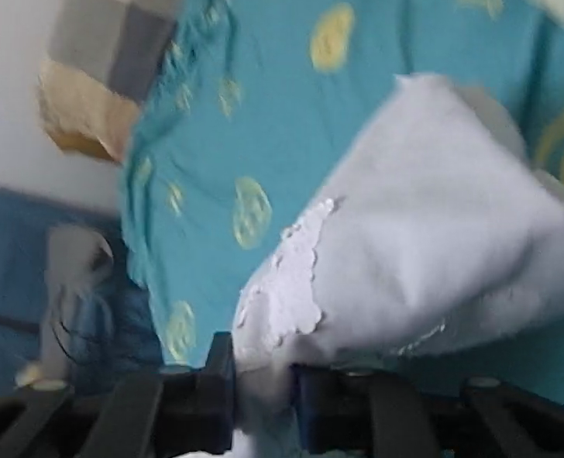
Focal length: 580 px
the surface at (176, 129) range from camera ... 35.9 inches
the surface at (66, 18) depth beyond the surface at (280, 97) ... 19.7 inches
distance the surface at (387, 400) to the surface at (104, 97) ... 43.6 inches
